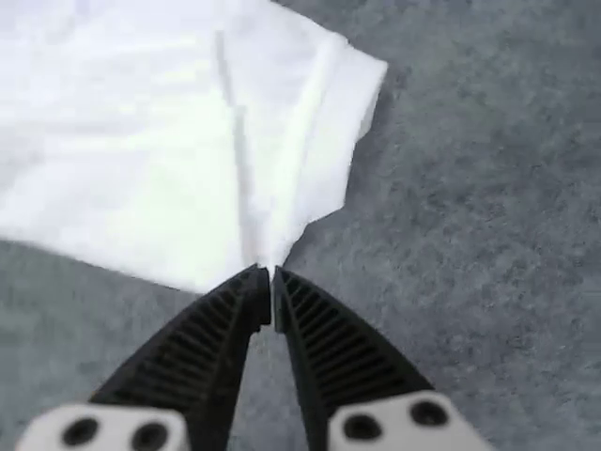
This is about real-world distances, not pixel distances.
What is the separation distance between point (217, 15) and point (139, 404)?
0.144 metres

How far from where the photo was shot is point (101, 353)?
0.207 metres

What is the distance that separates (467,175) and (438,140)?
0.022m

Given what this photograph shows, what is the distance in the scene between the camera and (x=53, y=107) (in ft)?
0.565

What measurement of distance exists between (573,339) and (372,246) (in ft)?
0.414

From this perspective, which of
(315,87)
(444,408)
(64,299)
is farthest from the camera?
(64,299)

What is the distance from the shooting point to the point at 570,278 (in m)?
0.217

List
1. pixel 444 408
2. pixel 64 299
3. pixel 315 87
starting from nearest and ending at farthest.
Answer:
pixel 444 408 → pixel 315 87 → pixel 64 299

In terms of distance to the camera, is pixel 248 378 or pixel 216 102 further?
pixel 248 378

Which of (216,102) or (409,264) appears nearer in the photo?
(216,102)

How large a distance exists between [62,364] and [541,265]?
0.786ft

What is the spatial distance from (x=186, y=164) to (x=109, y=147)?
0.032m

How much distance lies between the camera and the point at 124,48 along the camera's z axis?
0.552 feet

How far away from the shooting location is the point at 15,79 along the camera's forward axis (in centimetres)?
16.8

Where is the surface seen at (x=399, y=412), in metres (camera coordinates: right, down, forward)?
(0.018, 0.033, 0.075)

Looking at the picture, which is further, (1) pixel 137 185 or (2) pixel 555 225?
(2) pixel 555 225

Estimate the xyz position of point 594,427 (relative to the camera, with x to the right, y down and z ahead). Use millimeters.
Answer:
(177, 122, 249)

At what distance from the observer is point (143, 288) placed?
0.652ft

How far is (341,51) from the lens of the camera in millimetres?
171

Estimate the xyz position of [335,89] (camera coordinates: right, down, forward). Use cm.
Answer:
(1.6, -5.2, 16.9)

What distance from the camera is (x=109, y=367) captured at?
0.689 ft

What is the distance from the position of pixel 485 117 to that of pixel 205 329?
0.503 ft

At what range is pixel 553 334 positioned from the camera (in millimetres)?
226
